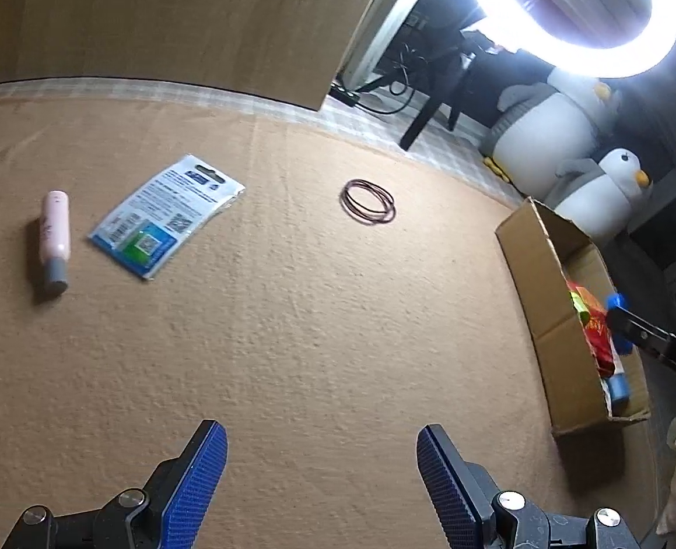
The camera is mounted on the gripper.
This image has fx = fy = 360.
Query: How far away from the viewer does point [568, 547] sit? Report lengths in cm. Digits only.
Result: 5.1
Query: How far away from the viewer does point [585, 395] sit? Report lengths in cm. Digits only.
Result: 24.9
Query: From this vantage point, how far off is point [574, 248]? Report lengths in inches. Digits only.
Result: 17.2
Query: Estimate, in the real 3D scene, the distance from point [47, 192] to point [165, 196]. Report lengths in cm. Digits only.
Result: 9.7
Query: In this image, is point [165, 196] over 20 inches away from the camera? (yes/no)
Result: no
